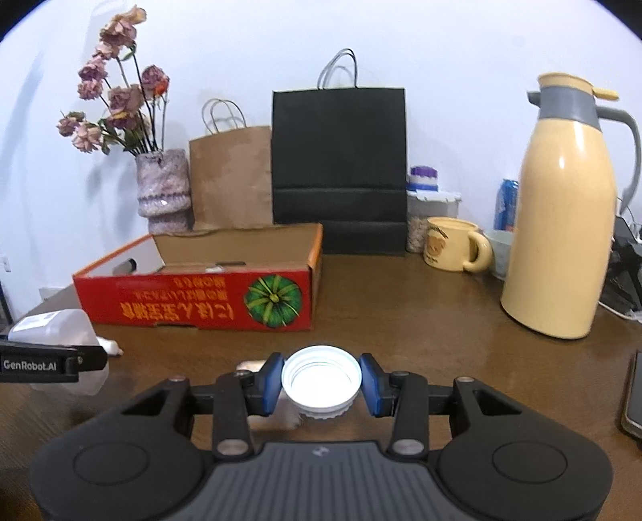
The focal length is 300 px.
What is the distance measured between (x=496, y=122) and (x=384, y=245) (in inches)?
16.48

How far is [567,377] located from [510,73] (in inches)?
27.07

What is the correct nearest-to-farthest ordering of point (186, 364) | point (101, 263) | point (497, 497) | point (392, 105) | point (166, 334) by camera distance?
point (497, 497) < point (186, 364) < point (166, 334) < point (101, 263) < point (392, 105)

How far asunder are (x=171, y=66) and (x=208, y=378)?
77.3 cm

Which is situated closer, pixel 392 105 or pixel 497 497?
pixel 497 497

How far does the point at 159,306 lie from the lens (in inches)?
12.02

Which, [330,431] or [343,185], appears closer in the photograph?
[330,431]

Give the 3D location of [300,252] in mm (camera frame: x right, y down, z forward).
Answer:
(-37, -62, 508)

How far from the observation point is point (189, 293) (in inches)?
11.68

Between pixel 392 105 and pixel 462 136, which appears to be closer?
pixel 392 105

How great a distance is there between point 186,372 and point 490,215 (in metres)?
0.695

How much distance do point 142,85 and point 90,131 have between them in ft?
0.523

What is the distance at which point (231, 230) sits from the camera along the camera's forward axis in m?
0.497

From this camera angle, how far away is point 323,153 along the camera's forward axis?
20.05 inches

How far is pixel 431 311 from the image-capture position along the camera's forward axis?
34.9cm

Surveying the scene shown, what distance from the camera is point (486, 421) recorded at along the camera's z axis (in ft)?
0.200

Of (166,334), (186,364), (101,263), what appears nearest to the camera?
(186,364)

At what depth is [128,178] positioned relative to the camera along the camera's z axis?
67.2 cm

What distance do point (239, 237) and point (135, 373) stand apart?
12.44 inches

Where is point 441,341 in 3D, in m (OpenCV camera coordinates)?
(0.123, 0.054, 0.288)

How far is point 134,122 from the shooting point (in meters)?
0.451

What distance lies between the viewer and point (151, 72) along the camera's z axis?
392 millimetres

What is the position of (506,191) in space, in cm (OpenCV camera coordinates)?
(41.4, -22.0, 55.2)
